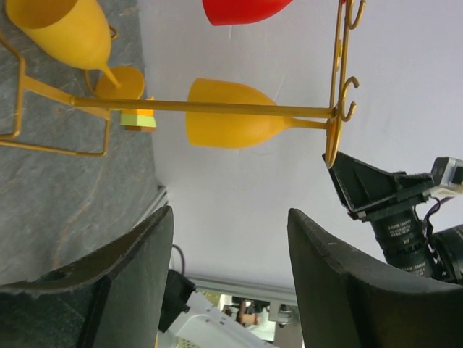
Query: Question for the scene: gripper goes 500 mm ahead in its facing direction — is the yellow-green block still beyond it?
1) Yes 2) No
Result: 2
Query: How far left or right should I steer the arm to line up with the yellow-green block?
1) left: 172 mm 2) right: 172 mm
Result: 1
